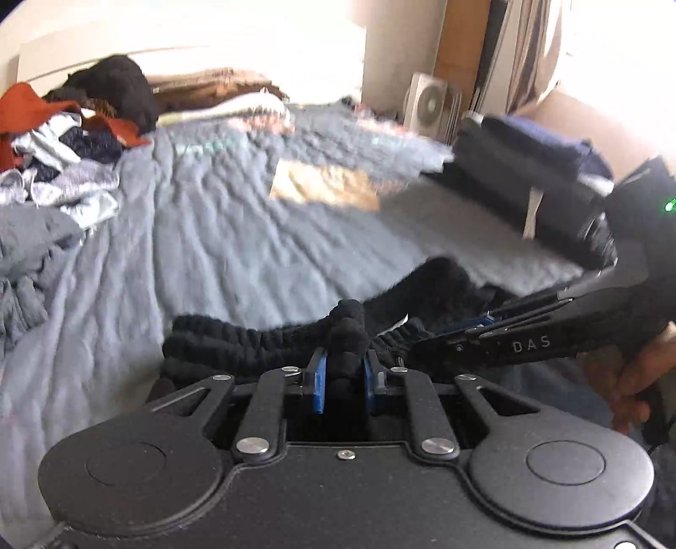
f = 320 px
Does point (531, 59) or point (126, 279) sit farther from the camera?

point (531, 59)

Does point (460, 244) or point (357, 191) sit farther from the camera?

point (357, 191)

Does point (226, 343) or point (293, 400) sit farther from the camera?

point (226, 343)

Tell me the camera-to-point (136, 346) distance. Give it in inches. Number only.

8.0

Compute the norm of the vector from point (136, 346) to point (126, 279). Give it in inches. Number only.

3.7

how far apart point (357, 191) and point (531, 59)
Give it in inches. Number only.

54.5

